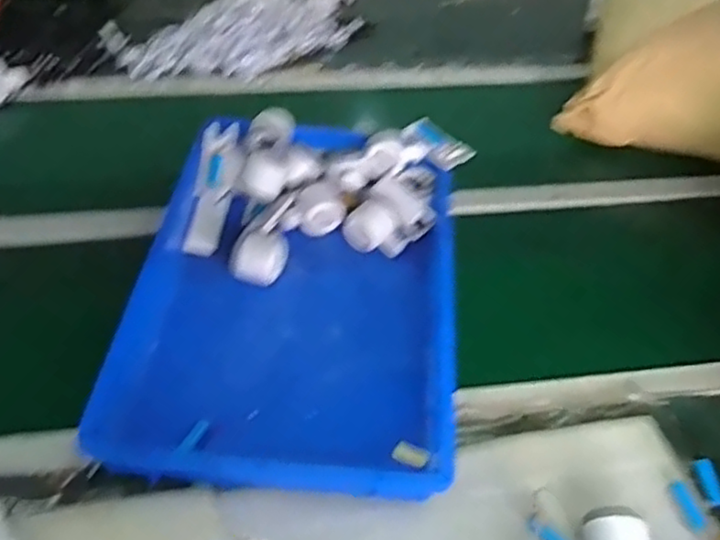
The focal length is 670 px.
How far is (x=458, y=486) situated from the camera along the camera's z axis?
67.6cm

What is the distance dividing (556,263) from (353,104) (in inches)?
18.92

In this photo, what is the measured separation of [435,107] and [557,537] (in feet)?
2.485

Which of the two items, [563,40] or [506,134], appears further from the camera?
[563,40]

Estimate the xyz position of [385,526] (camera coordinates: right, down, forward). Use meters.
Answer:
(0.025, 0.255, 0.661)

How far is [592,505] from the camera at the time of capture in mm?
670

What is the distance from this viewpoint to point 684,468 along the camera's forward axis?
28.50 inches

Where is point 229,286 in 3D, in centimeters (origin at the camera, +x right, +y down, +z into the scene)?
(-16.6, 2.1, 84.4)

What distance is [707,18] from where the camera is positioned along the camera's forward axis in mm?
1021

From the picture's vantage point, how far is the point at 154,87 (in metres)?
1.148

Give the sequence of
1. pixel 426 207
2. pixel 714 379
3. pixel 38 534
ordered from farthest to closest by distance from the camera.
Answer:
pixel 426 207, pixel 714 379, pixel 38 534

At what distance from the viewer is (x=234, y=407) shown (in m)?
0.732

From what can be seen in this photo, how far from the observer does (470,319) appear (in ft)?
2.704

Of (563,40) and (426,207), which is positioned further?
(563,40)

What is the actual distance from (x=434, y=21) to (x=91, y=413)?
0.967 m

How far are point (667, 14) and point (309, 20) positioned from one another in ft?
2.050

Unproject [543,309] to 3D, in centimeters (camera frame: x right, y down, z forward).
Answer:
(23.5, 5.1, 85.1)

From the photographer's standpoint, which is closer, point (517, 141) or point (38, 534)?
point (38, 534)

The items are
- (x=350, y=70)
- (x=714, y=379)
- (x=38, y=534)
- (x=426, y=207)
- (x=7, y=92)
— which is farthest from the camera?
(x=350, y=70)

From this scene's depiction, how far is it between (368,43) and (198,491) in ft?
2.956

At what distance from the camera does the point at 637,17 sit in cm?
106.7

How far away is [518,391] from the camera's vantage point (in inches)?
30.57

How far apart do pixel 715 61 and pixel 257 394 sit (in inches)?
33.17
